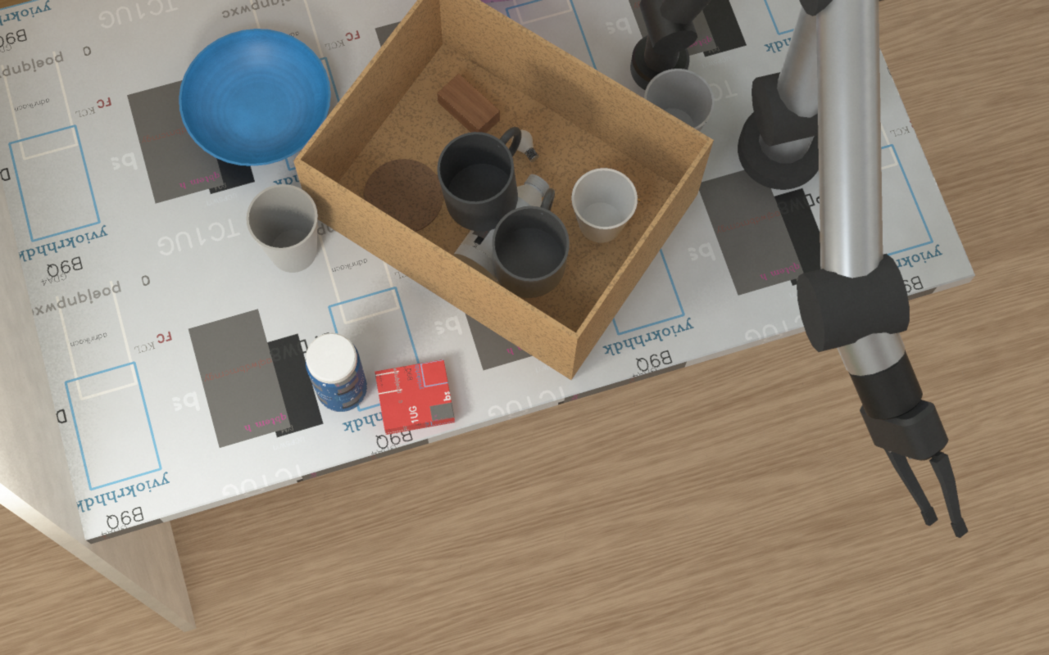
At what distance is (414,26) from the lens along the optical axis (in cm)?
202.7

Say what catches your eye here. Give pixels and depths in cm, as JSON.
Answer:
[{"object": "cup", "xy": [284, 226], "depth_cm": 207.1}, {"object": "mug", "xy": [530, 250], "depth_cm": 200.3}]

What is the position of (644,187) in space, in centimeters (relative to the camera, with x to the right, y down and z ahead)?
(15.5, -18.1, 210.8)

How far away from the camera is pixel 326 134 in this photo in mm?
1965

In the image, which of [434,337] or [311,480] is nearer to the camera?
[434,337]

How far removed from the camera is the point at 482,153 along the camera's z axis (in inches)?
78.68

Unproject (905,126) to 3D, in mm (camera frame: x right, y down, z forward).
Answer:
(501, -264, 2143)

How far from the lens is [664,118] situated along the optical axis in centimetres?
196.3

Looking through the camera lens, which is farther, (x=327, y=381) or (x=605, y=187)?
(x=605, y=187)

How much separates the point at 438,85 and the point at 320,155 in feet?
0.780

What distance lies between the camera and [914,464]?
9.055 ft

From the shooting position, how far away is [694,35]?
6.640 ft

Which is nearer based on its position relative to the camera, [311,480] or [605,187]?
[605,187]

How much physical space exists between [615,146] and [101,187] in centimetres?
66.5

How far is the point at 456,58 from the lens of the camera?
7.091 ft

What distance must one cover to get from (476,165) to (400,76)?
6.49 inches

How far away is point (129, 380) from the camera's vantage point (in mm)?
2023

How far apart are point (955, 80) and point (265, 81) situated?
4.626 feet
